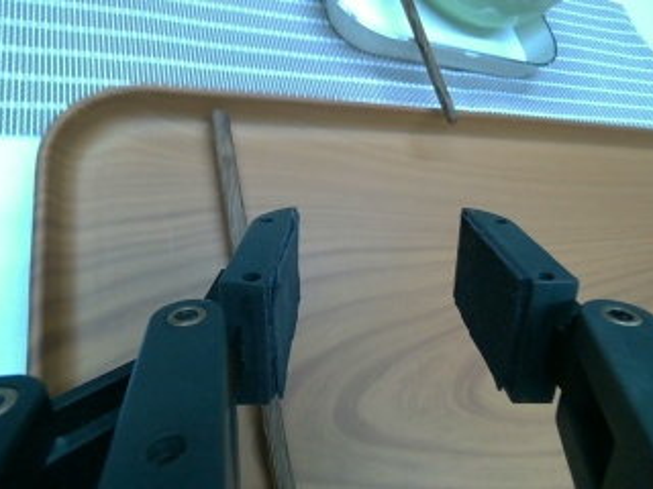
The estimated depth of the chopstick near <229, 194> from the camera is 15.5 cm.
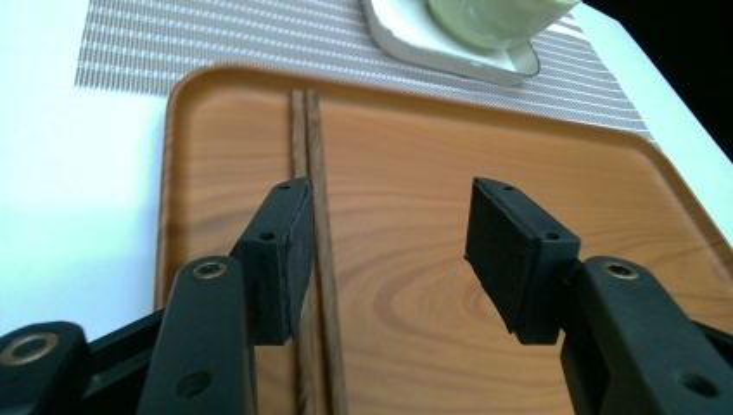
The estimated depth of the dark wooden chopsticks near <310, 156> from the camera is 17.6 cm.
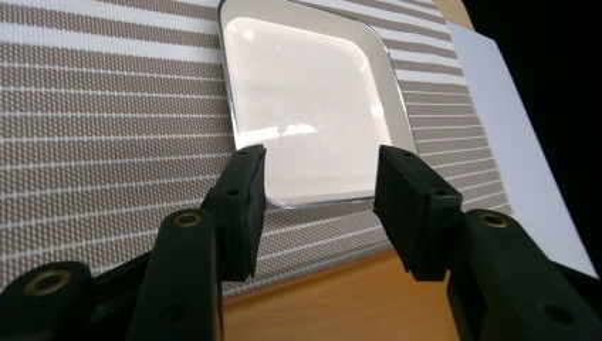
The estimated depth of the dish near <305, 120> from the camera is 21.8 cm.
